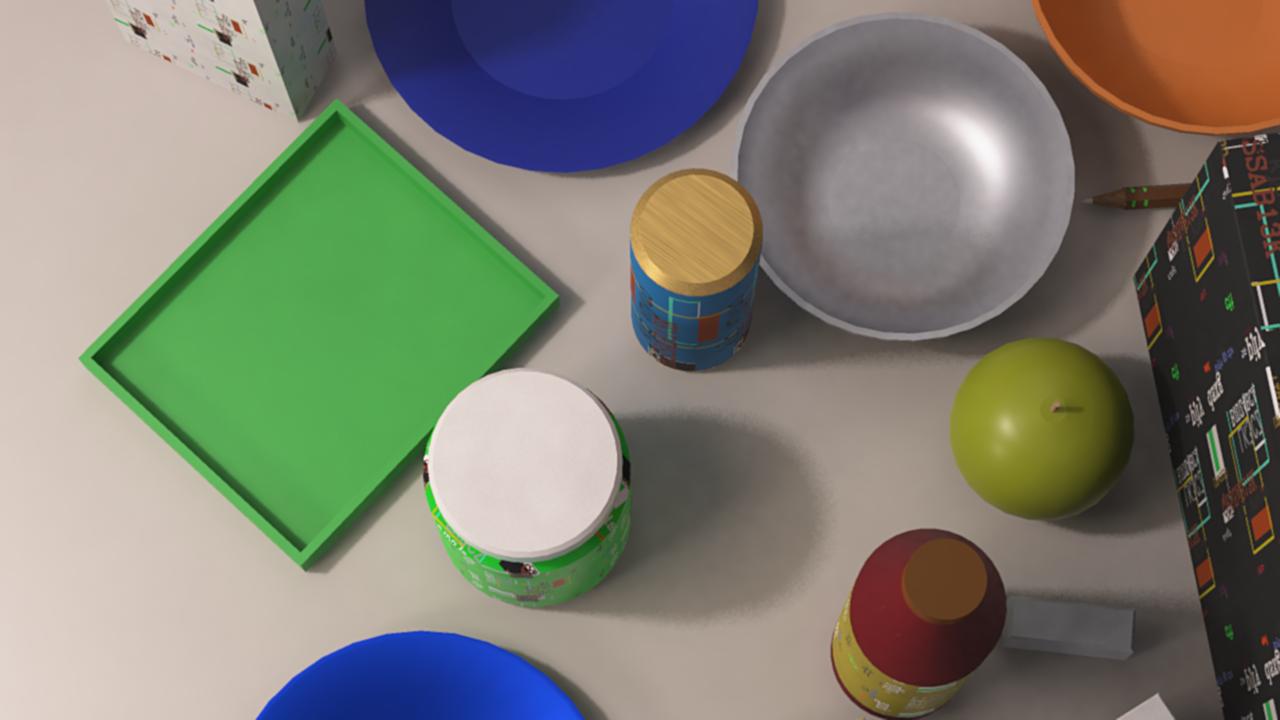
The range from the camera to the tray seen at (319, 333) is 123 centimetres.
In the real scene, the tray seen at (319, 333) and the bowl seen at (904, 176) are separated by 27 centimetres, point to point.
From the can seen at (694, 268) to the bottle seen at (917, 623) it is 17 centimetres.
In camera coordinates, the bowl seen at (904, 176) has a depth of 124 centimetres.
